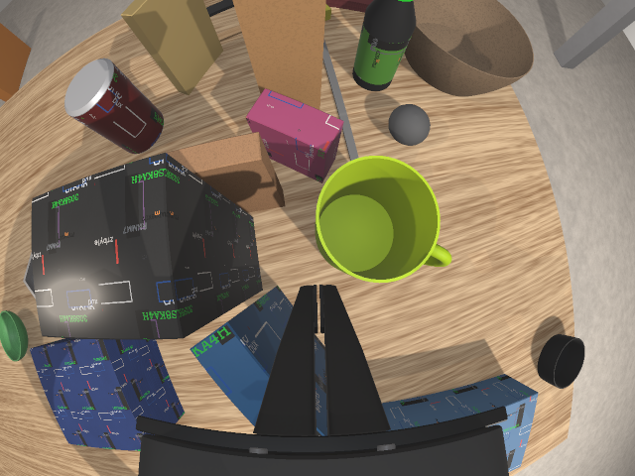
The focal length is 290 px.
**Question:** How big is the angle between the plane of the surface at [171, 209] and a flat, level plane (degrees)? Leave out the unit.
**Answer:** 89

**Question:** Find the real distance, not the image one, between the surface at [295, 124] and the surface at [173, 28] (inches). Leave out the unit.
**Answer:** 7.0

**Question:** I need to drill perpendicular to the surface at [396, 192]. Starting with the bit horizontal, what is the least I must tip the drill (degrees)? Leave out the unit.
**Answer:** 0

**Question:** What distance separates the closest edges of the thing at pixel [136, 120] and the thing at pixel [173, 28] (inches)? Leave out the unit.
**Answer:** 1.3

